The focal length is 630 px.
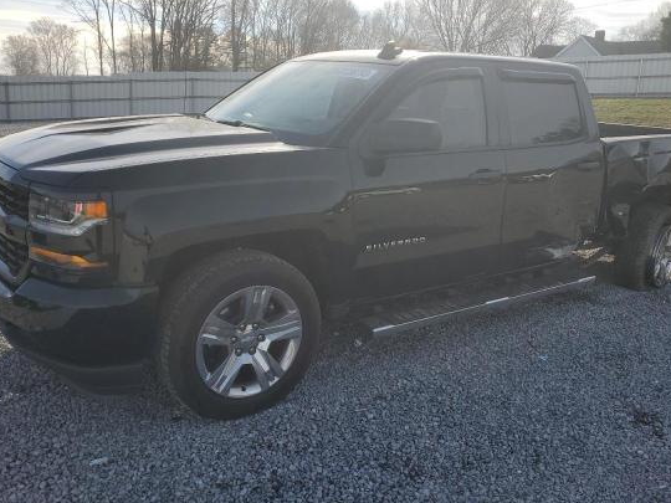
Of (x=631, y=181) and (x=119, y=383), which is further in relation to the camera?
(x=631, y=181)

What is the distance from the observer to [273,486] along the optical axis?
8.96ft

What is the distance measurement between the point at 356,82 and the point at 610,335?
8.36 feet

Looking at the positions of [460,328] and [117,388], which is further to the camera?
[460,328]

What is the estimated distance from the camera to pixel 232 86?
26455 mm

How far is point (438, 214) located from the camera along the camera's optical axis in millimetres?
3704

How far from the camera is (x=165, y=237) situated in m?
2.82

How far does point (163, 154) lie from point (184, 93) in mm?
24265

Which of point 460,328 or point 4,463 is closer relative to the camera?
point 4,463

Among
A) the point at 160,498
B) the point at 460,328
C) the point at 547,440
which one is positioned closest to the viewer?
the point at 160,498

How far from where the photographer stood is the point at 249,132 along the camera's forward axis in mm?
3577

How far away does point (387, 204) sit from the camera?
347 cm

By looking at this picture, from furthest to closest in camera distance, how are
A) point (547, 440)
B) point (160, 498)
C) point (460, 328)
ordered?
point (460, 328) → point (547, 440) → point (160, 498)

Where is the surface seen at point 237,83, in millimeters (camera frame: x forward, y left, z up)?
(27008, 4190, 7213)

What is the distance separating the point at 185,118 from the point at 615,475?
3.31 metres

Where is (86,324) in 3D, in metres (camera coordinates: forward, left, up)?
(2.75, 1.07, -0.32)

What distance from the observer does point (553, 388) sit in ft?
12.1

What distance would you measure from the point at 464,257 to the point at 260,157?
5.02ft

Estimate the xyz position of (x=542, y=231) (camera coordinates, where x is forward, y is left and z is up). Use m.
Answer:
(4.33, -1.43, 0.14)

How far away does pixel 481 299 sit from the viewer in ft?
13.5

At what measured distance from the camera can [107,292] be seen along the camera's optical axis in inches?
109

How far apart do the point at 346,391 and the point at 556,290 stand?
1.92 meters

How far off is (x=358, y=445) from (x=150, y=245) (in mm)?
1349
